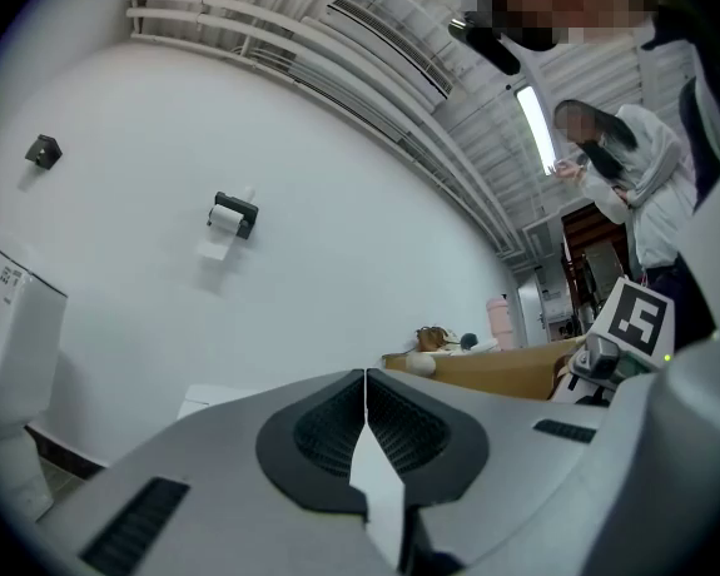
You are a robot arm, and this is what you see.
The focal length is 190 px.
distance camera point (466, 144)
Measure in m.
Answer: It's about 1.784m away.
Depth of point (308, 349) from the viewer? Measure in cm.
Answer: Its depth is about 69.8cm.
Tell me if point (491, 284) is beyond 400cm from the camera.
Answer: No
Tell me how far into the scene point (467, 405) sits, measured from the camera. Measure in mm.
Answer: I'd say 61mm.
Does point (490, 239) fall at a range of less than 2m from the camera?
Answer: No
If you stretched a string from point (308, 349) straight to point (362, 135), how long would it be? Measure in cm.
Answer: Roughly 189.2cm in a straight line.
